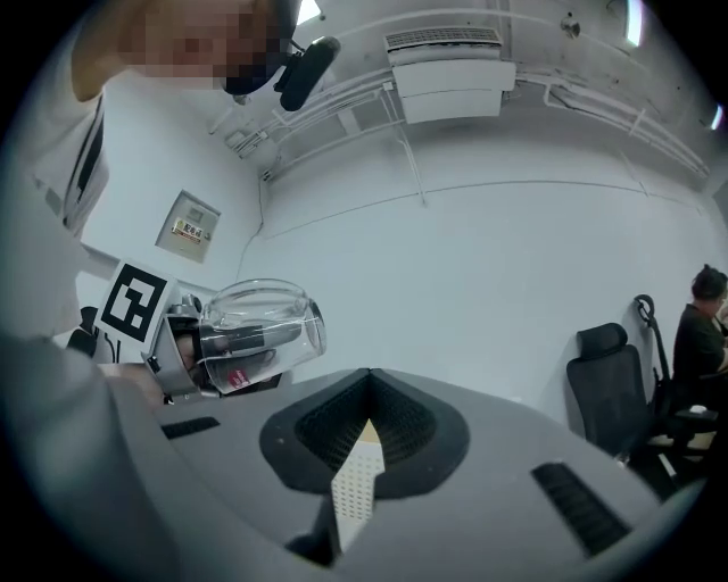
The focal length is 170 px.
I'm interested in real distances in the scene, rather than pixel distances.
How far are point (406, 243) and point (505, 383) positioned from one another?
1.002 metres

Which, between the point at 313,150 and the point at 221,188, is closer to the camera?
the point at 221,188

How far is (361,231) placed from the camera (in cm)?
125.6

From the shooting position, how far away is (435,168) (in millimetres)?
1157

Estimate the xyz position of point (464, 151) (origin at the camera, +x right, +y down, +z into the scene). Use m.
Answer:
(0.814, -1.155, 1.096)

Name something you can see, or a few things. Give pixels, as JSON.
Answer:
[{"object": "basket", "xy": [353, 488]}, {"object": "seated person", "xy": [700, 335]}, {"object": "cup", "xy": [261, 323]}]

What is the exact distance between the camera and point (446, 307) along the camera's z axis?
35.66 inches

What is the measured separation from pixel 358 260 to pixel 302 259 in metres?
0.555

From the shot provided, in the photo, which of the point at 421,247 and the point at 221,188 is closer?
the point at 421,247

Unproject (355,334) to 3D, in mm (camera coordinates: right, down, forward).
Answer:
(-77, 291, 1065)

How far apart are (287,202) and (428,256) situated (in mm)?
1700

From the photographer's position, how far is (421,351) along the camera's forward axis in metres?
0.895

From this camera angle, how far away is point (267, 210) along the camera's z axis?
1892 mm

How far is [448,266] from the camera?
37.60 inches

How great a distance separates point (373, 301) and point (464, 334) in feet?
1.852

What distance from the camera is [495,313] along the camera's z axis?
796mm

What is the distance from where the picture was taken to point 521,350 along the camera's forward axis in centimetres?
69.1

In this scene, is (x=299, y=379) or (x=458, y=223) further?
(x=299, y=379)
